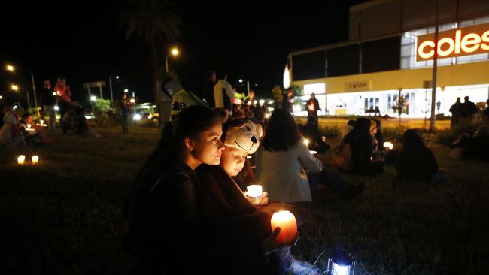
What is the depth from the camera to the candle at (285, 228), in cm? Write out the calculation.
Edge pixels: (284, 210), (284, 244)
Real size parallel to the image plane ≈ 19.2 cm
Apparent size = 244 − 210 = 34 px
Focal length ≈ 330 px
Distance = focal length × real size ÷ apparent size = 330 × 19.2 ÷ 34 = 186.4 cm
